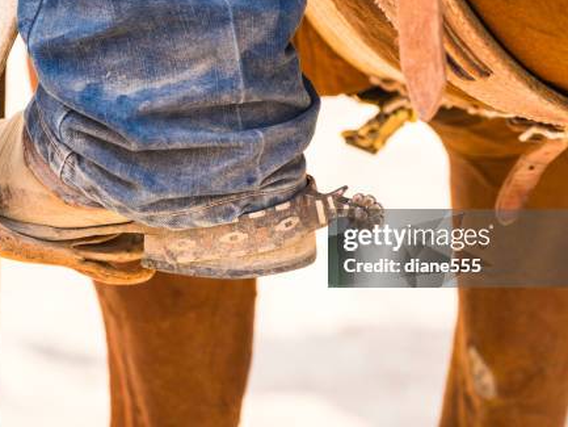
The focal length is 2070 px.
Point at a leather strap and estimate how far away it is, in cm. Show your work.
Pixel: (526, 178)
Endpoints: (496, 217), (554, 139)
Span in pixels = sqrt((554 - 496)^2 + (217 - 139)^2) = 97 px
Actual span: about 7.0 cm
Distance = focal length * actual span / span in pixels = 2070 * 7.0 / 97 = 149.4 cm
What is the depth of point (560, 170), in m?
1.619
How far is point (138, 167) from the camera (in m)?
1.235
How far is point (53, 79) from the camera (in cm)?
122.8
